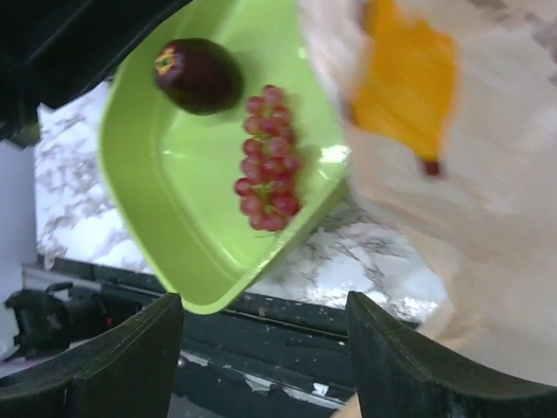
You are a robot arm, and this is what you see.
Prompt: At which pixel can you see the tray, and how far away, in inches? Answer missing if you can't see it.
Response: [172, 198], 19.8 inches

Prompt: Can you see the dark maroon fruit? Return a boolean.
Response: True

